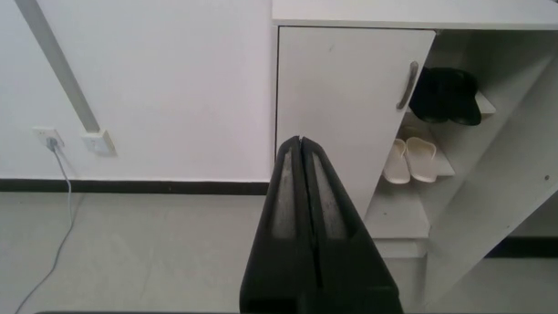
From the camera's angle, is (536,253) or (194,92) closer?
(194,92)

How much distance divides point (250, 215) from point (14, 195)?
0.98 m

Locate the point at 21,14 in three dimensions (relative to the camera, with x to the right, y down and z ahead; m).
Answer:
(-0.666, -0.369, 0.772)

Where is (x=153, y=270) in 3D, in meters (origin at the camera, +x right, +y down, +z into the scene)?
(-0.437, 0.396, 1.034)

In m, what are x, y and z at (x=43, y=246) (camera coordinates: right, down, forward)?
(-0.867, 0.330, 1.085)

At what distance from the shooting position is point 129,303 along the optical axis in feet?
3.13

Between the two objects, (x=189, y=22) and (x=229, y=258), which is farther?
(x=229, y=258)

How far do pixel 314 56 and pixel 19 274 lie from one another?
1221 mm

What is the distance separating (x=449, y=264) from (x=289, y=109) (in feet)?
2.51

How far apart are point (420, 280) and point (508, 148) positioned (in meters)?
0.59

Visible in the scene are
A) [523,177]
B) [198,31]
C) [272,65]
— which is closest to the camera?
[272,65]

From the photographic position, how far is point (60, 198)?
1217 mm

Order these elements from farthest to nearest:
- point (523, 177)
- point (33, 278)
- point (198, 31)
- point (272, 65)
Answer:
point (33, 278) → point (198, 31) → point (523, 177) → point (272, 65)

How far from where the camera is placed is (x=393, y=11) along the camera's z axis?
0.52 metres

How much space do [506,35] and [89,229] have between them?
1.44 m

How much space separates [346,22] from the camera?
494 mm

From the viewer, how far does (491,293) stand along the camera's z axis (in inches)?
41.14

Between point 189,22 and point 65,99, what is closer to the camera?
point 189,22

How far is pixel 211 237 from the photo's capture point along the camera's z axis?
112.3cm

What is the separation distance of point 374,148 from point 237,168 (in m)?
0.61

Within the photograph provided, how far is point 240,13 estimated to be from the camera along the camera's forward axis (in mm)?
776

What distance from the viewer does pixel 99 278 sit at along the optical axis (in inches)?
39.79

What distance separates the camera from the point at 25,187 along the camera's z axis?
1.22 m
